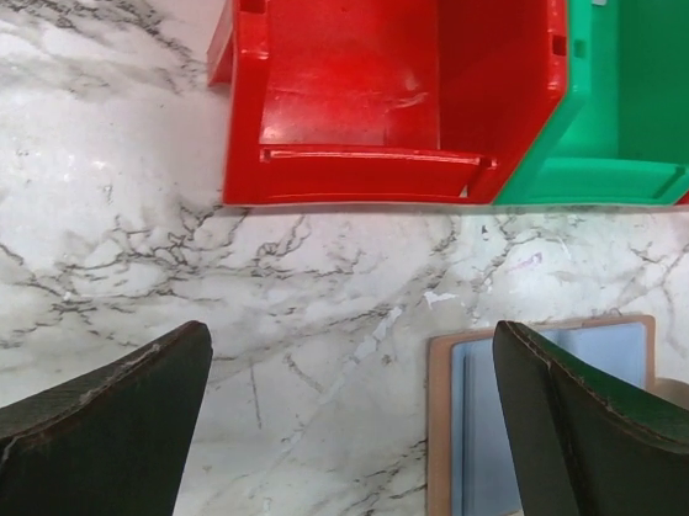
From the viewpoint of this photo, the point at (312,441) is 0.25 m away.
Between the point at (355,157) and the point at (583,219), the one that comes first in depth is the point at (355,157).
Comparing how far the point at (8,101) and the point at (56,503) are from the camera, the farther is the point at (8,101).
